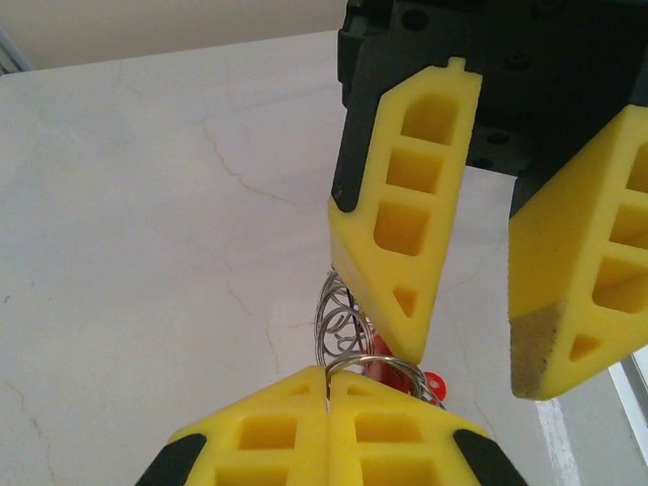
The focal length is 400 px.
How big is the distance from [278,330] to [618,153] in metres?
0.257

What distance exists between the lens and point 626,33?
86 millimetres

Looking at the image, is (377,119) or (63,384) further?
(63,384)

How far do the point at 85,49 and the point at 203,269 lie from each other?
0.550 m

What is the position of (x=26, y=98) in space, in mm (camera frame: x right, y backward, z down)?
(-434, -574, -209)

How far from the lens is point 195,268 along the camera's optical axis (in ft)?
1.146

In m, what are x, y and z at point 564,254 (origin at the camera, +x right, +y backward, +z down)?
(0.052, -0.086, 0.003)

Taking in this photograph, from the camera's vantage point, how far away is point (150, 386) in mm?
291

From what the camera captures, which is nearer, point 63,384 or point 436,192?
point 436,192

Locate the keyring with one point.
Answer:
(339, 316)

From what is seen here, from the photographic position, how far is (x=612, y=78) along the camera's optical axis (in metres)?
0.088

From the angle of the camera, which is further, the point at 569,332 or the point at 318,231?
the point at 318,231

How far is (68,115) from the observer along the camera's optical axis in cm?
53.1

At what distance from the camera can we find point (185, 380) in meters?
0.290

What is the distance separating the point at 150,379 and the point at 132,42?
58.7 cm

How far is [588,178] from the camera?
0.085m

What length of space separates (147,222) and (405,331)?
1.197 ft

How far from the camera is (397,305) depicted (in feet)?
0.278
